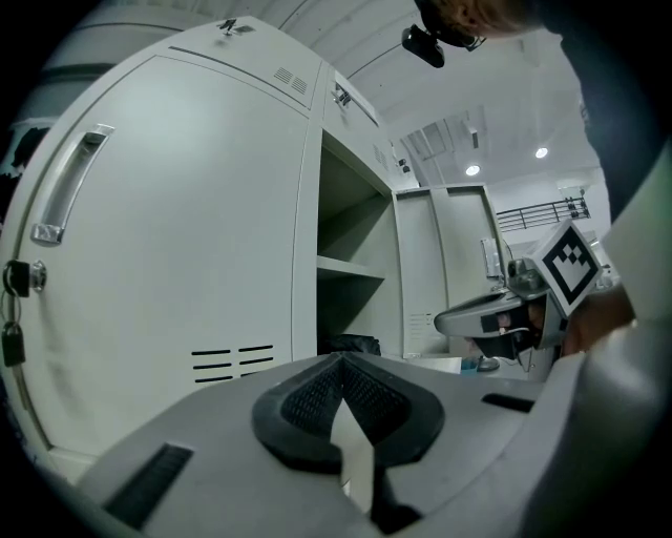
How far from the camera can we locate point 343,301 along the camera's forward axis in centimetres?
48.2

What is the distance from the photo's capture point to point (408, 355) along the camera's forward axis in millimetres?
316

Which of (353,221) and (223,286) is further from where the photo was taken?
(353,221)

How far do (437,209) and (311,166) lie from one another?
31.7cm

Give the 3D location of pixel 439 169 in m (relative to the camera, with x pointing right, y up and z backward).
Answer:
(3.361, 3.312, -4.178)

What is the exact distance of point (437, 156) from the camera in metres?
3.738

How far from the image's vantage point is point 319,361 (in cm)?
9.3

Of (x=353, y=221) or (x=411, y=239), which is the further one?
(x=353, y=221)

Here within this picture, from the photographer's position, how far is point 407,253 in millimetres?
365

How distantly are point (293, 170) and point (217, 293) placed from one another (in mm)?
154

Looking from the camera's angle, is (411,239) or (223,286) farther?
(411,239)

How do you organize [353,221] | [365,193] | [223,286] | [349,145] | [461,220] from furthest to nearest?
[353,221] > [365,193] > [461,220] > [349,145] > [223,286]

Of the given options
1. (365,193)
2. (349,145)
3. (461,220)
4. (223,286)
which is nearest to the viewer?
(223,286)

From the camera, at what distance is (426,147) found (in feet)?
11.605

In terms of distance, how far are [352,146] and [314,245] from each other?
253 millimetres

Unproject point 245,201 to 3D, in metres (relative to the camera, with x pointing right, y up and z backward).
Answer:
(-0.083, 0.062, -0.124)

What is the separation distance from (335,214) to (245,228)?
466mm

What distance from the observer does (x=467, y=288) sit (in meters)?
0.292

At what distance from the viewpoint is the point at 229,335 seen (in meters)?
0.102

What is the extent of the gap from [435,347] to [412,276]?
0.171m

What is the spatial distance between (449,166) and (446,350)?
20.221ft

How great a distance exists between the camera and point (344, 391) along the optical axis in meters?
0.095

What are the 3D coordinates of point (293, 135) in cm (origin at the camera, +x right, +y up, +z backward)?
(-5.9, 18.2, -17.1)
